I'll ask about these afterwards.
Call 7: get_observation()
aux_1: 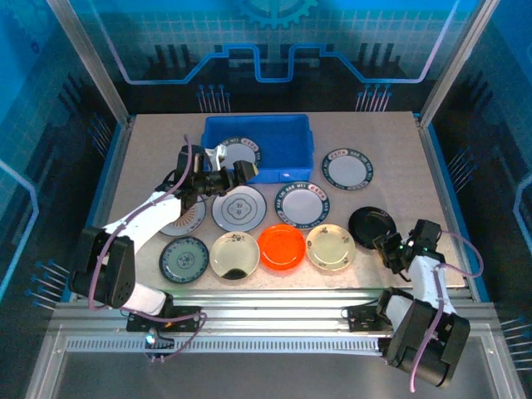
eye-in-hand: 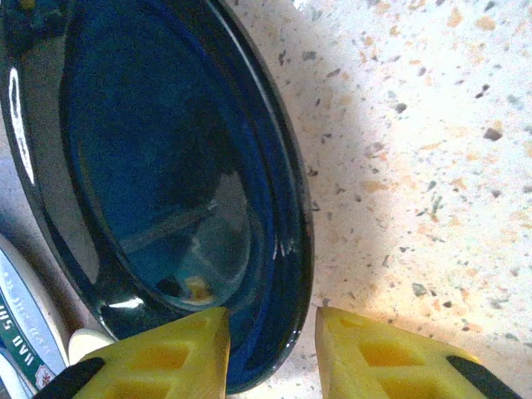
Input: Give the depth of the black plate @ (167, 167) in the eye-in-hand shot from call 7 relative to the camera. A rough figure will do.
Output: It's 10 cm away.
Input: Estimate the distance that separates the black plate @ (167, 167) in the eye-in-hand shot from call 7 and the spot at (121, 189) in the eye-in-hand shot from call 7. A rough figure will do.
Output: I'd say 3 cm.
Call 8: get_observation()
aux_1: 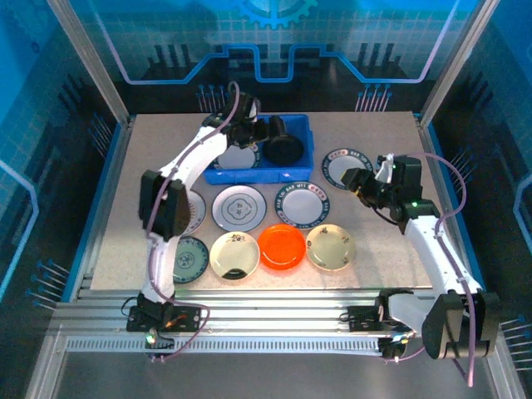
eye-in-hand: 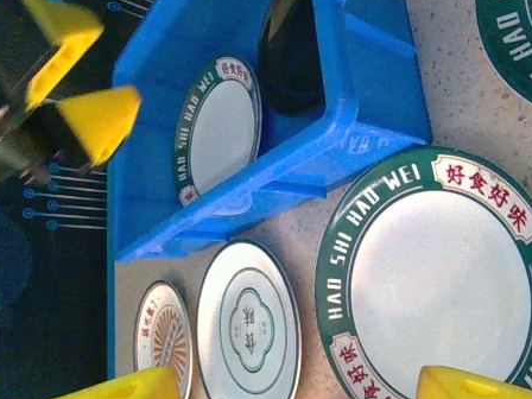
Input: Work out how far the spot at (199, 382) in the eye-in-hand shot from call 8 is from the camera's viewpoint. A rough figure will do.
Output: That's 52 cm.
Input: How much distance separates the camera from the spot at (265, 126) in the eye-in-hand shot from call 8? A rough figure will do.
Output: Roughly 45 cm.
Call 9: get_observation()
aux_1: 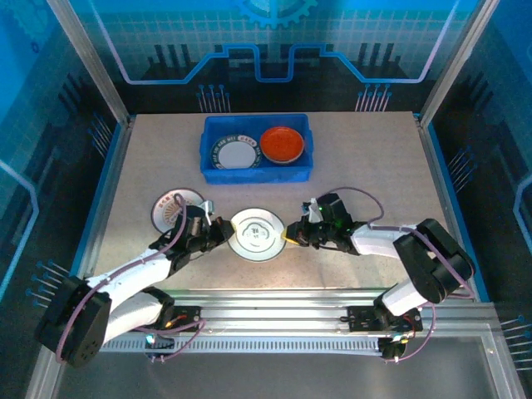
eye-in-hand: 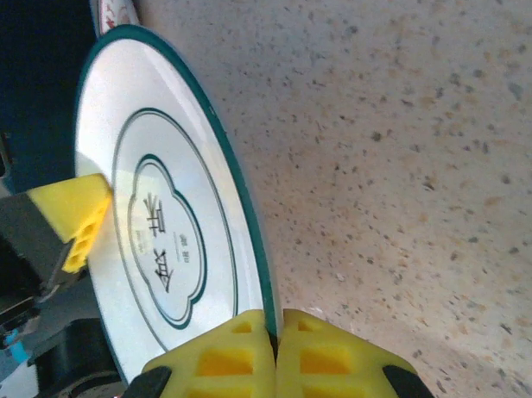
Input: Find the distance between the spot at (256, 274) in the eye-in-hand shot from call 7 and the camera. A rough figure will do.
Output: 9 cm from the camera.
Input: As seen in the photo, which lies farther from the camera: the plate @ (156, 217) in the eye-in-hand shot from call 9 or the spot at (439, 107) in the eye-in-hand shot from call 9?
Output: The plate @ (156, 217) in the eye-in-hand shot from call 9, I'd say.
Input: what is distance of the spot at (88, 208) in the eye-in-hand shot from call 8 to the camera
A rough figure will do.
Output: Around 89 cm.
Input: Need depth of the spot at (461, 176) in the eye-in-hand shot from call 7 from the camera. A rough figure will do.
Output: Estimated at 6 cm.
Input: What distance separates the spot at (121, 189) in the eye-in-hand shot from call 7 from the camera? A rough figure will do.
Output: The depth is 12 cm.
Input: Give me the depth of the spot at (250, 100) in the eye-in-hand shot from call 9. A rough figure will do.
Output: I'd say 18 cm.
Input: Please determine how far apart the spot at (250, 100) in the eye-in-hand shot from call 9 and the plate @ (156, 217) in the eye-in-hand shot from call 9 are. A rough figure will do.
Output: They're about 8 cm apart.
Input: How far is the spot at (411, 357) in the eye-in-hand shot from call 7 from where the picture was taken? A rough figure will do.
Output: Roughly 6 cm.
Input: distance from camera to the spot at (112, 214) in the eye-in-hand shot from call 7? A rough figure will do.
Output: Estimated at 13 cm.
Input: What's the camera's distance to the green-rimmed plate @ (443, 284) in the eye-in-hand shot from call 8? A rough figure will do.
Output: Roughly 27 cm.
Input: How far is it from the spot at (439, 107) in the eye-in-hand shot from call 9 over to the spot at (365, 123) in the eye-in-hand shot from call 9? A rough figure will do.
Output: ~3 cm
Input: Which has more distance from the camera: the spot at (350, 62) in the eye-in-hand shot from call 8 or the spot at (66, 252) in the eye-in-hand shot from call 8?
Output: The spot at (66, 252) in the eye-in-hand shot from call 8.
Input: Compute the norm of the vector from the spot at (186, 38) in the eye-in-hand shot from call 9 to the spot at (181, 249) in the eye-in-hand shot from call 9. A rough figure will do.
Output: Looks like 16 cm.
